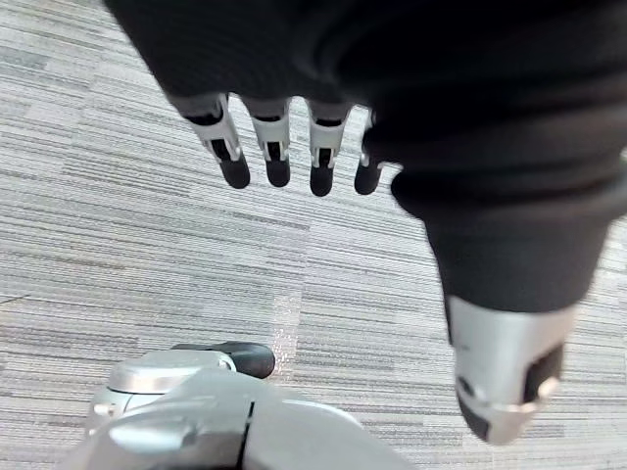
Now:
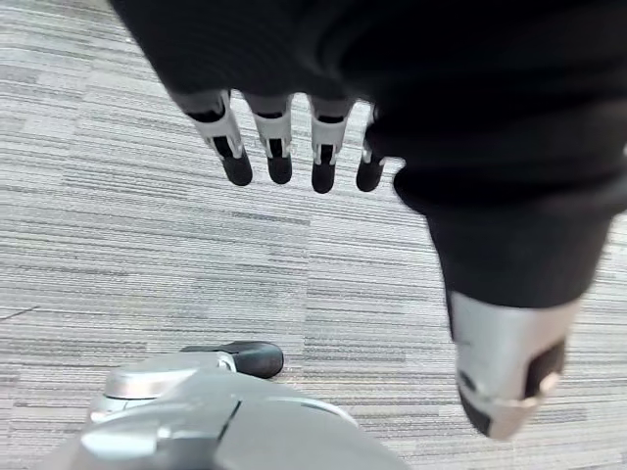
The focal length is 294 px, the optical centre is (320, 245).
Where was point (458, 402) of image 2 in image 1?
[442, 413]
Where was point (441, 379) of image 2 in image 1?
[427, 389]
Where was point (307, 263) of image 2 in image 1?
[303, 268]
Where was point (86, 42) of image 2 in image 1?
[97, 32]
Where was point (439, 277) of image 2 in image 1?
[430, 289]
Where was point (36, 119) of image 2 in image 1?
[41, 106]
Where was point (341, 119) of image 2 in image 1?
on the gripper
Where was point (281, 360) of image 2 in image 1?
[272, 363]
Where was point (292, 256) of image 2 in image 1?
[289, 259]
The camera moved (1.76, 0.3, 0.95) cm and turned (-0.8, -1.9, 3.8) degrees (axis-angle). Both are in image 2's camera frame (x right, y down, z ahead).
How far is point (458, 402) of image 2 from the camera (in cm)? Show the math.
Same point in image 1: (442, 413)
Lens distortion: small
With the camera's turn undone = (442, 413) rotated by (0.8, 1.9, -3.8) degrees = (463, 401)
Disparity in x = 463 - 458 = 5 px, too small to triangulate
Depth ≈ 63.3 cm
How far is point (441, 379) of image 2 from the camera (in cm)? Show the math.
Same point in image 1: (427, 389)
Lens distortion: small
With the camera's turn undone = (427, 389) rotated by (0.8, 1.9, -3.8) degrees = (447, 378)
Disparity in x = 447 - 441 = 6 px, too small to triangulate
Depth ≈ 63.7 cm
